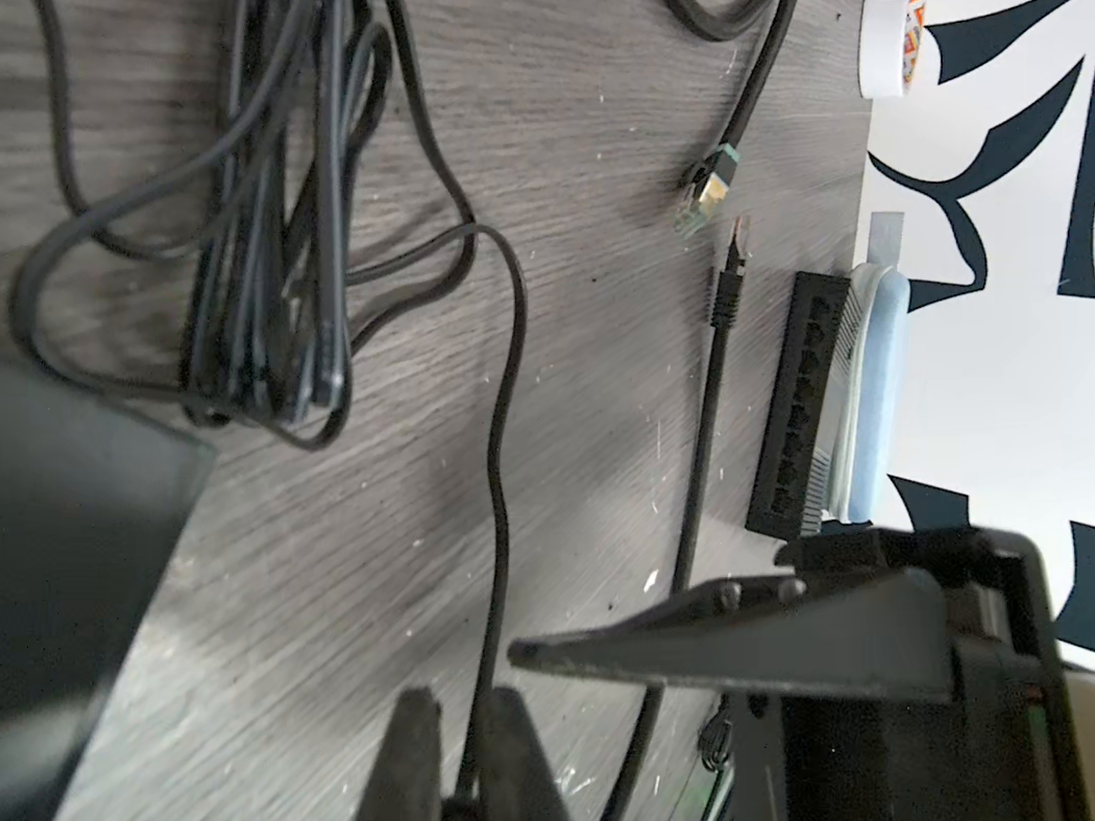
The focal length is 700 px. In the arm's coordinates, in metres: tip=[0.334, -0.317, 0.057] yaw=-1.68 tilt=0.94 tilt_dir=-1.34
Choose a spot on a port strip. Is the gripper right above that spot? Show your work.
Port strip: pixel (804, 394)
Going straight down, the gripper lands at: (249, 624)
Offset right in the image ≈ 0.350 m
Offset up in the image ≈ -0.037 m, ignoring height (the point only appears above the landing spot because of the viewpoint)
Image right, in the arm's axes = (cos(yaw), sin(yaw)) = (cos(-1.68), sin(-1.68)) = (-0.109, -0.994)
Image up, in the arm's axes = (-sin(yaw), cos(yaw)) = (0.994, -0.109)
Move = offset right · image right + offset up · image up = 0.350 · (-0.109, -0.994) + (-0.037) · (0.994, -0.109) = (-0.075, -0.344) m
Target = tip + move = (0.334, -0.317) + (-0.075, -0.344) = (0.259, -0.661) m
Length of the move = √((-0.075)² + (-0.344)²) = 0.352 m
Lined up (within 0.02 m)? 0.352 ≥ 0.02, so no
